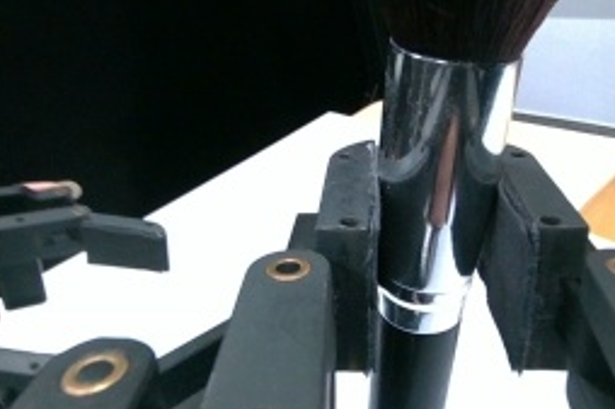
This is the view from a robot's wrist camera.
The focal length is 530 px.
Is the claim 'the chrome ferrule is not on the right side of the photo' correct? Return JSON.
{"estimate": "no"}

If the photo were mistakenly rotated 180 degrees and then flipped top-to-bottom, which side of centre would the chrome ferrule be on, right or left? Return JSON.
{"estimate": "left"}

